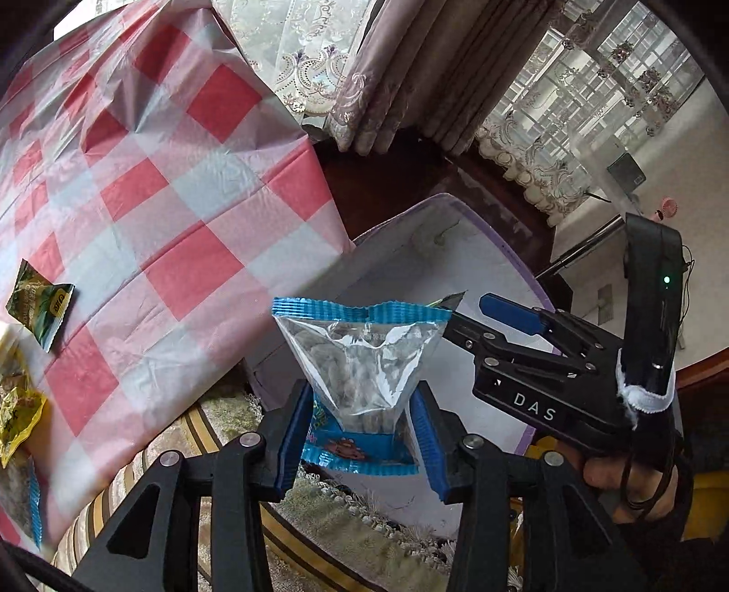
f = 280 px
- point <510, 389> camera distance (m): 0.11
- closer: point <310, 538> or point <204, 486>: point <204, 486>
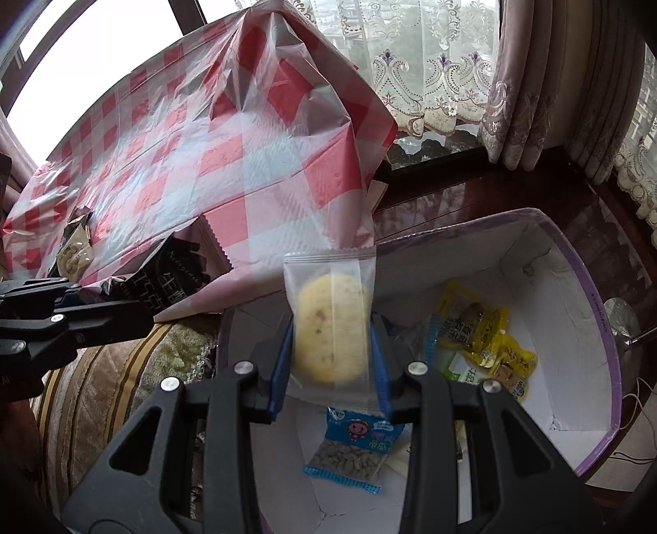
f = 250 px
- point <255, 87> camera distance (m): 0.24
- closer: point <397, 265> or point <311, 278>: point <311, 278>
